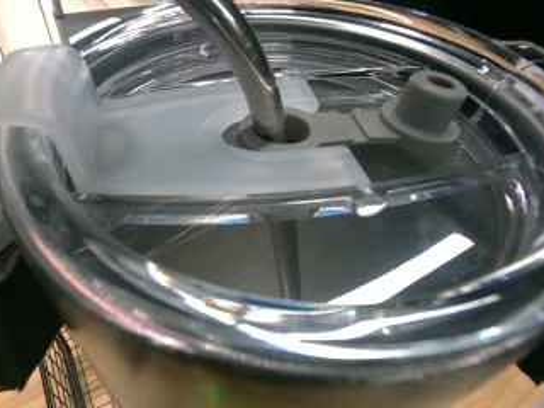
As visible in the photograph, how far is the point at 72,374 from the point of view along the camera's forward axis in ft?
0.857

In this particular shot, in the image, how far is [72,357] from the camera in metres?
0.268

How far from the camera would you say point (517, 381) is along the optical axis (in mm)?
307

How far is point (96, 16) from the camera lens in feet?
4.797

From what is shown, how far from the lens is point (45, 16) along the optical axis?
1426 millimetres
